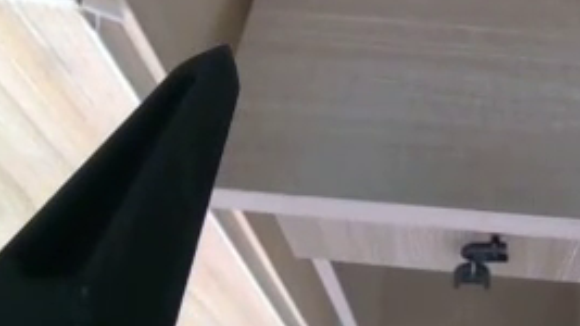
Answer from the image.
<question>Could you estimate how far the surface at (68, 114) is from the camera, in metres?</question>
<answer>0.473</answer>
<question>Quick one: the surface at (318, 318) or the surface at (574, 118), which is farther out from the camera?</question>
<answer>surface at (318, 318)</answer>
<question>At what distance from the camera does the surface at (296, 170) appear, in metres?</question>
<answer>0.420</answer>
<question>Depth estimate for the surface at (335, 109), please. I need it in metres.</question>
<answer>0.435</answer>
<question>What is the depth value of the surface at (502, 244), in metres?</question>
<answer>0.422</answer>
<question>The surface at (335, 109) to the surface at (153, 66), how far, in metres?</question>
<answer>0.106</answer>
